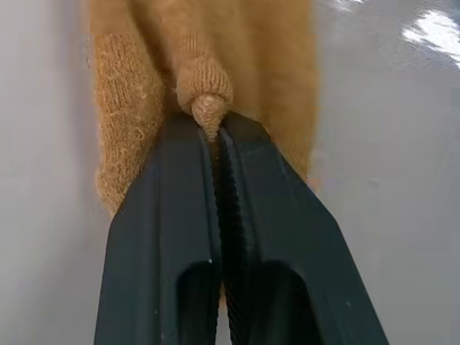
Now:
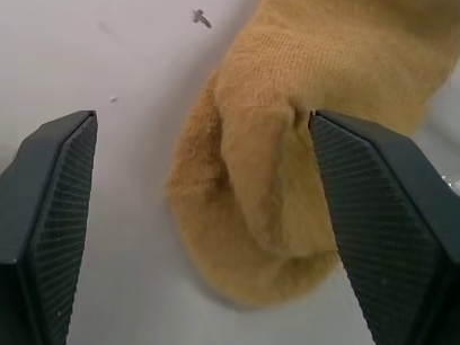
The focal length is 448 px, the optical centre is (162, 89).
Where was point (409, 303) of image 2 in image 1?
on the gripper
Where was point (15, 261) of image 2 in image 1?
on the gripper
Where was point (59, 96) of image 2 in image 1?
out of view
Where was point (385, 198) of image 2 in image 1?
on the gripper
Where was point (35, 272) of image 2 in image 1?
on the gripper
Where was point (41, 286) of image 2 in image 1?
on the gripper
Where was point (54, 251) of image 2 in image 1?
on the gripper
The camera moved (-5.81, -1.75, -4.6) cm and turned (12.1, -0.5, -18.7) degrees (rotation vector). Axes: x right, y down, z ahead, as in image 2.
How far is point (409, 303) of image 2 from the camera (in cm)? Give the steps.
Match in image 1: it moves with the camera, so can't triangulate
Estimated depth: about 6.4 cm
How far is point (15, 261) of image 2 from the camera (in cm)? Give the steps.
Match in image 1: it moves with the camera, so can't triangulate
Estimated depth: about 5.6 cm
